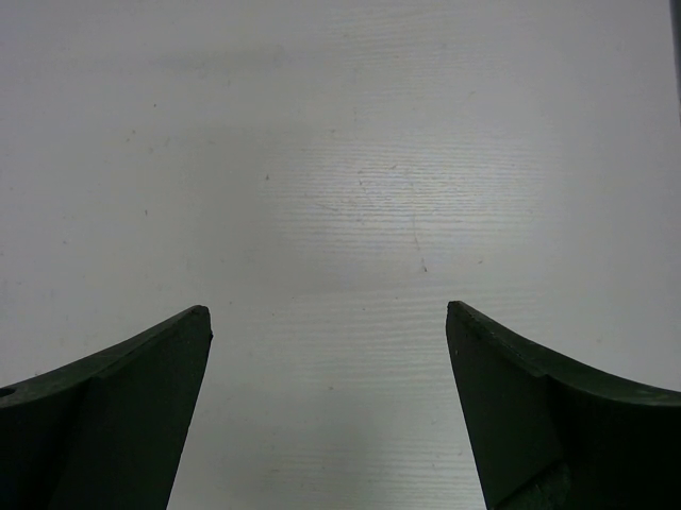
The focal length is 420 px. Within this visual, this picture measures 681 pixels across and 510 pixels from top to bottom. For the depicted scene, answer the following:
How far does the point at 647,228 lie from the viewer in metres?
0.279

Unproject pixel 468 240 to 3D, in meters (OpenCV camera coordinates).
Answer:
(0.084, -0.012, 0.281)

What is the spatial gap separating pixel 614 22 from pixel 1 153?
44.4cm

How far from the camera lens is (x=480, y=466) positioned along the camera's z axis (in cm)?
11.4

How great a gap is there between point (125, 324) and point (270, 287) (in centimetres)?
10.1

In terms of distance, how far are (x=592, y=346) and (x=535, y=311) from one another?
0.043m

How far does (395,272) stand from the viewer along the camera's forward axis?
0.280 m

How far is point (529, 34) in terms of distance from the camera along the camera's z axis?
29.4cm

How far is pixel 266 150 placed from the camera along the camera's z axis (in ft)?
0.952

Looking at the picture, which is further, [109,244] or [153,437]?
[109,244]

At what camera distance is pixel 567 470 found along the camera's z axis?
0.069m

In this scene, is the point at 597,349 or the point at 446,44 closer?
the point at 597,349

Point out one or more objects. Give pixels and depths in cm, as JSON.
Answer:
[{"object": "white table", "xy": [341, 159], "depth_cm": 28.8}]

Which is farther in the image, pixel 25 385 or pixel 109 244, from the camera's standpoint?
pixel 109 244

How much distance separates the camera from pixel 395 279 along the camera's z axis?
10.99 inches

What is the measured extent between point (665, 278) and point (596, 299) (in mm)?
49

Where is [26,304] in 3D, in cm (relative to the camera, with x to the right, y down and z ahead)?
(-21.6, 3.2, 28.4)

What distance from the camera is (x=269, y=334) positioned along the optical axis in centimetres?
27.7
